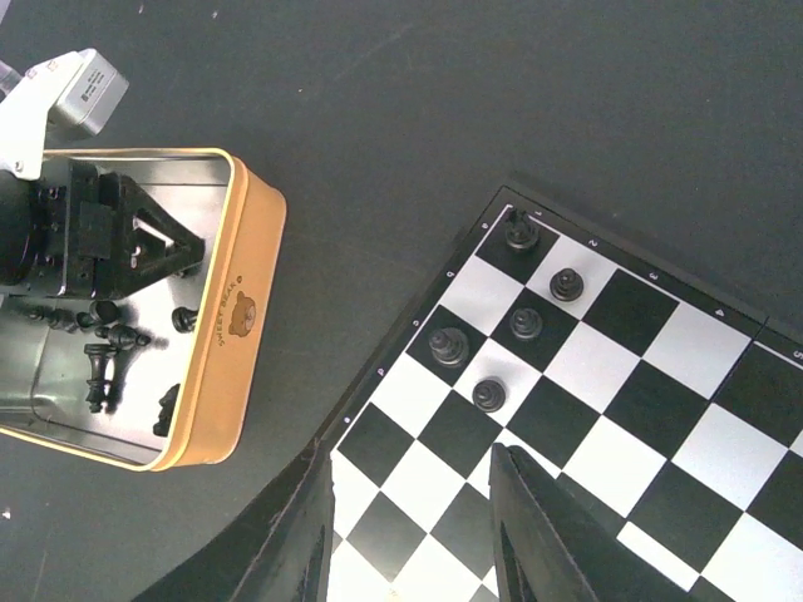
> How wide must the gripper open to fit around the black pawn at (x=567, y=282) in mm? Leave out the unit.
15
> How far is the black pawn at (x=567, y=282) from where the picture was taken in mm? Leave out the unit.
235
